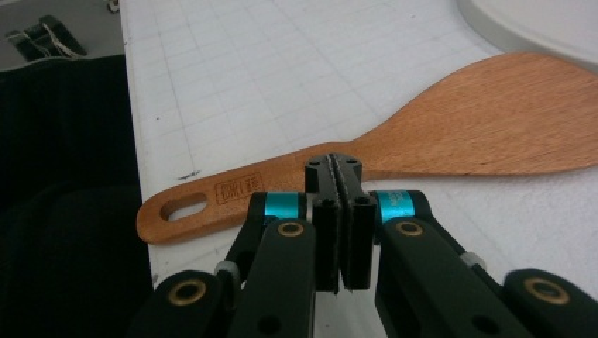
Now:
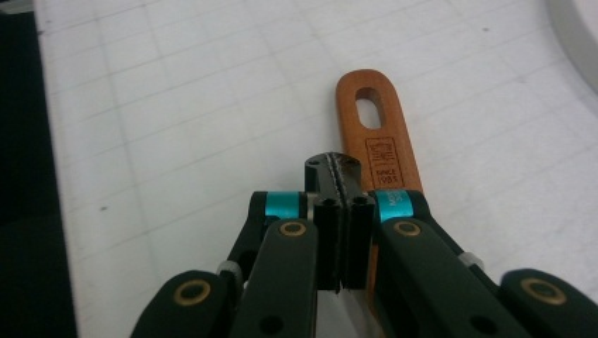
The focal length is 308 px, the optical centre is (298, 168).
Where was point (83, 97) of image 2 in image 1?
[149, 70]
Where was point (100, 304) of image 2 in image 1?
[153, 161]
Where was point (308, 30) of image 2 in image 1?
[293, 27]
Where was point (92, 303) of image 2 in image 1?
[148, 160]
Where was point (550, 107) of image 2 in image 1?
[455, 50]
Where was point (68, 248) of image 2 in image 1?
[135, 137]
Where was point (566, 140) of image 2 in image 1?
[464, 65]
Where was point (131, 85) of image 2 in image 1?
[179, 61]
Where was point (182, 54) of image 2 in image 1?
[211, 45]
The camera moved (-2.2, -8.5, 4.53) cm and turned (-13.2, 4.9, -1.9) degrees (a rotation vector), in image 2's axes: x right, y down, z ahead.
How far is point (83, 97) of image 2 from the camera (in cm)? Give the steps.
In image 1: (149, 70)
Lens distortion: small
Without the rotation = (149, 70) rotated by (13.2, -4.9, 1.9) degrees = (100, -30)
Shift in y = -30 − 97 = -127 px
Pixels from centre = -30 − 168 = -198 px
Depth = (focal length × move down − pixels from centre × move ahead) / shift = (308 × (-8.5) − (-198) × 4.53) / (-127) = (-2618 − (-896.94)) / (-127) = -1721.06 / (-127) = 13.6 cm
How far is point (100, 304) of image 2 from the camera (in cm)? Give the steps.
In image 1: (153, 161)
Lens distortion: small
Without the rotation = (153, 161) rotated by (13.2, -4.9, 1.9) degrees = (115, 80)
Shift in y = 80 − 304 = -224 px
Pixels from centre = 80 − 168 = -88 px
Depth = (focal length × move down − pixels from centre × move ahead) / shift = (308 × (-8.5) − (-88) × 4.53) / (-224) = (-2618 − (-398.64)) / (-224) = -2219.36 / (-224) = 9.9 cm
